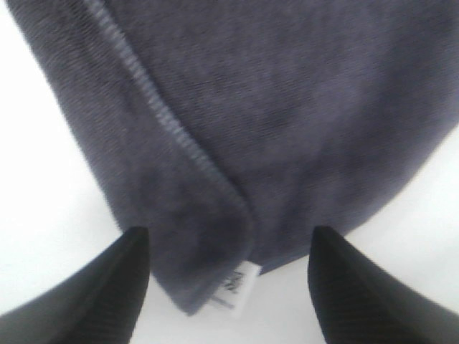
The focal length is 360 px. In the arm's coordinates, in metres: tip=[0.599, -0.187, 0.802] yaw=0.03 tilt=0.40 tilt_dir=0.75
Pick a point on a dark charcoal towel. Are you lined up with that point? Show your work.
Dark charcoal towel: pixel (237, 125)
Where the gripper would land: (200, 220)
Gap right in the picture: about 0.016 m
Gap up in the picture: about 0.042 m
Picture right, in the arm's axes = (cos(yaw), sin(yaw)) = (cos(0.03), sin(0.03)) = (1.000, 0.030)
Picture up, in the arm's axes = (-sin(yaw), cos(yaw)) = (-0.030, 1.000)
Move = gap right * picture right + gap up * picture up = 0.016 * (1.000, 0.030) + 0.042 * (-0.030, 1.000) = (0.015, 0.042) m
New position = tip + move = (0.599, -0.187) + (0.015, 0.042) = (0.614, -0.145) m
Length of the move = sqrt(0.015^2 + 0.042^2) = 0.045 m
Lined up (within 0.02 m)? 0.045 >= 0.02, so no
